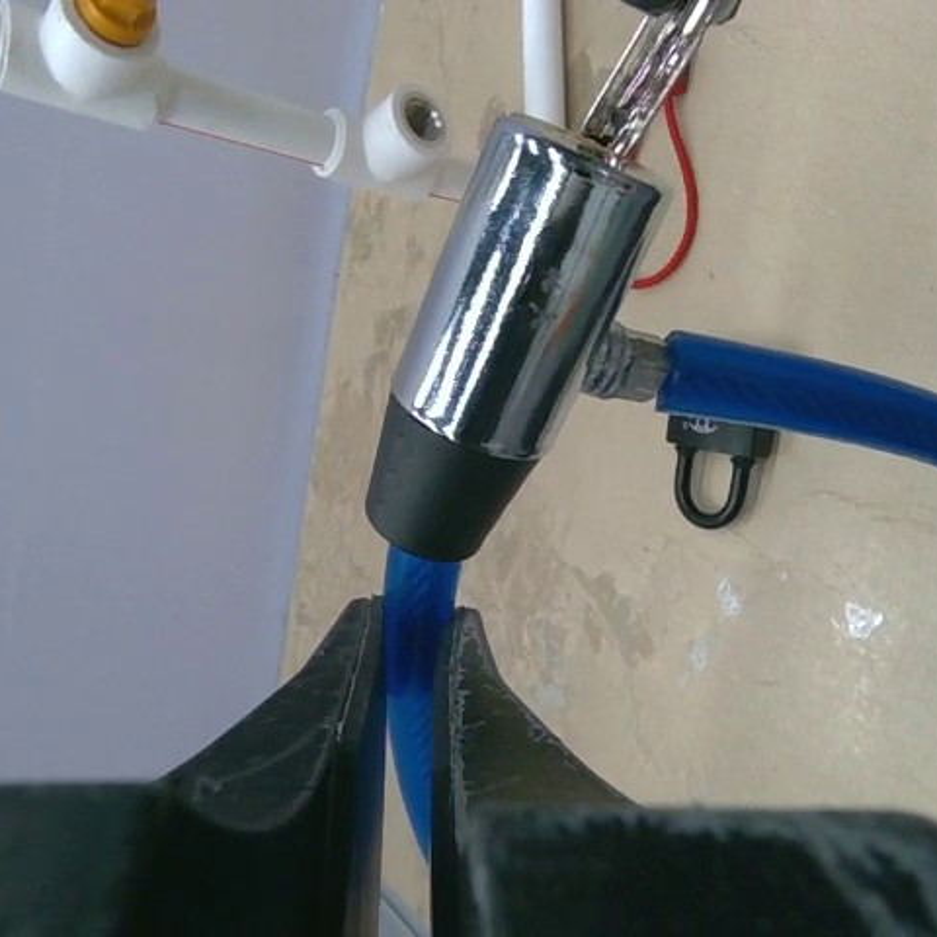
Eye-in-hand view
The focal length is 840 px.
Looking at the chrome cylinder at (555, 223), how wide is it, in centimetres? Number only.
2

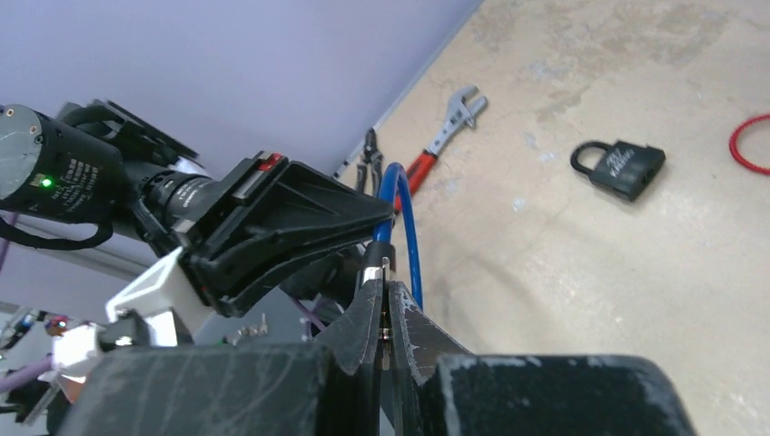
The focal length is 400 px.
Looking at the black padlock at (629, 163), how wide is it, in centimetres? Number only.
5

